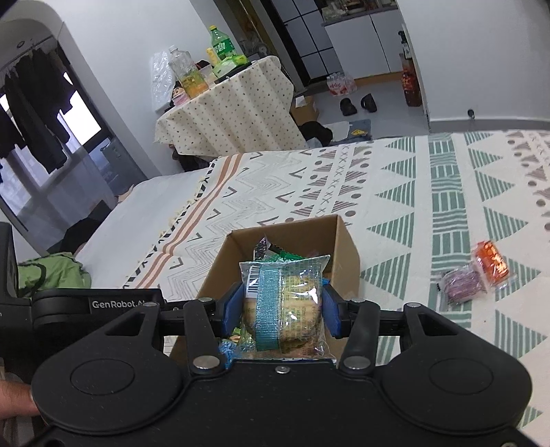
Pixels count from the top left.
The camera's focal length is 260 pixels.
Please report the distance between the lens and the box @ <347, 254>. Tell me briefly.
Close to 260 millimeters.
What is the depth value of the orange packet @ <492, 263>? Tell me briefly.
The orange packet @ <492, 263> sits about 216 millimeters away.
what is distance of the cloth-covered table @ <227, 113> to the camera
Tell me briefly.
It's roughly 812 millimeters from the lens.
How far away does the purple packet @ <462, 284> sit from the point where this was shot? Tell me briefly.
Close to 218 millimeters.
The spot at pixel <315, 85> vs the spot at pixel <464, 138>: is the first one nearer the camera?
nope
